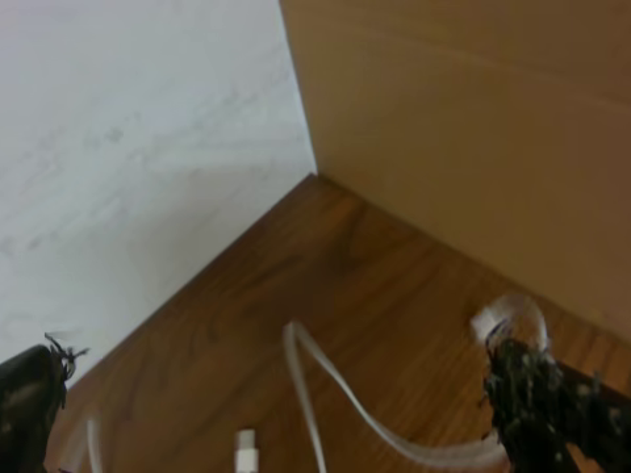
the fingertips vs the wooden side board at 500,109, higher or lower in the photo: Lower
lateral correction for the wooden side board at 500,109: Right
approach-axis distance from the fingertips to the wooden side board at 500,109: 17 cm
